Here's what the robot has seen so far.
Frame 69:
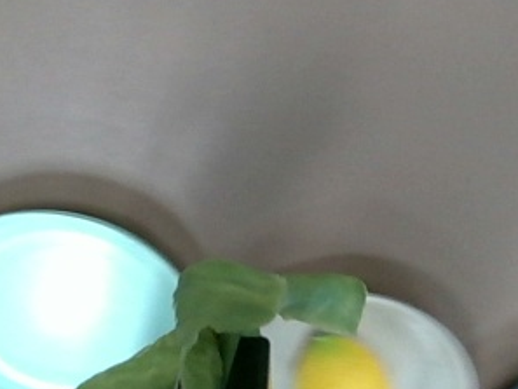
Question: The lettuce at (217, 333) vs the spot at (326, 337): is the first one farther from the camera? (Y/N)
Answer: N

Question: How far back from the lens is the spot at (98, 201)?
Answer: 414 mm

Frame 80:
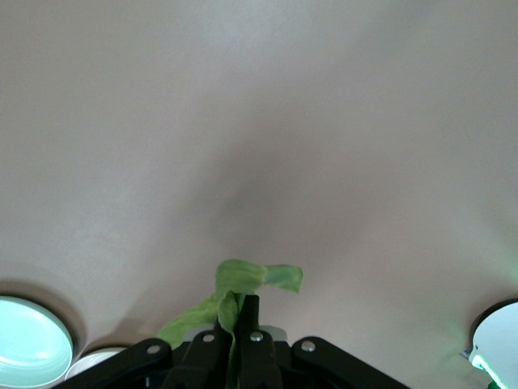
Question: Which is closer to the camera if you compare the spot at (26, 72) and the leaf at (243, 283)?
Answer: the leaf at (243, 283)

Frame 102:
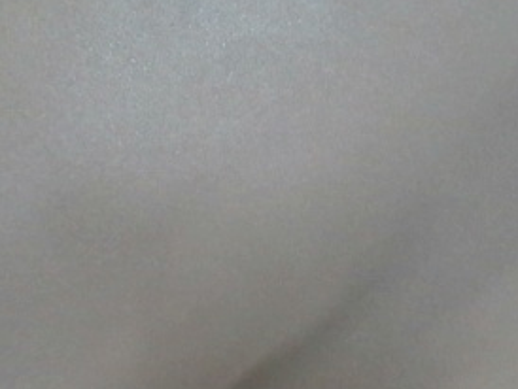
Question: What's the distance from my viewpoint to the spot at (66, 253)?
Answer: 217 mm

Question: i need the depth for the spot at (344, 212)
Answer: 224 mm

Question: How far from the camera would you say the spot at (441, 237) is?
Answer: 228 mm

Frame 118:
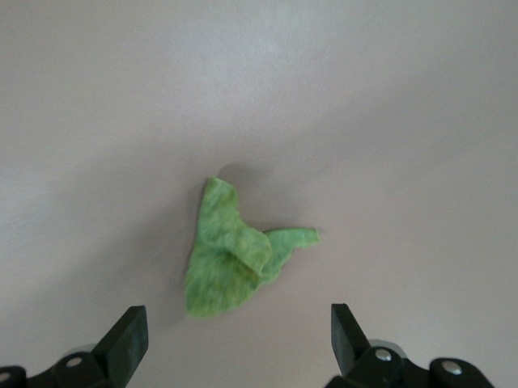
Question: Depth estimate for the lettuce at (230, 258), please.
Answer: 249 mm

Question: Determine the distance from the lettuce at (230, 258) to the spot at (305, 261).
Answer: 62 mm

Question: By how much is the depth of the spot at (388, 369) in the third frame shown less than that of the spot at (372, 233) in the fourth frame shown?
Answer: 36 mm

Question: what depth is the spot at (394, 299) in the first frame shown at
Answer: 432 mm

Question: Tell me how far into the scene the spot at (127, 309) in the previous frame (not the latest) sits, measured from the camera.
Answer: 220 mm

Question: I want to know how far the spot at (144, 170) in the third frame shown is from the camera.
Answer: 218 mm

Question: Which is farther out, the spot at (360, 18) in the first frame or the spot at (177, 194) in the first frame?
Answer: the spot at (177, 194) in the first frame

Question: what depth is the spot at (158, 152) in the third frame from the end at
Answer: 398 mm

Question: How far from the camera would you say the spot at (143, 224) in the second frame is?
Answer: 439 mm

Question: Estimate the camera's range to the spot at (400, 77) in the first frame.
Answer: 366 mm

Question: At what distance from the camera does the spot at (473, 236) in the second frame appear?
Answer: 475 mm

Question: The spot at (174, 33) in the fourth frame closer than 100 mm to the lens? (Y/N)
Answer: N

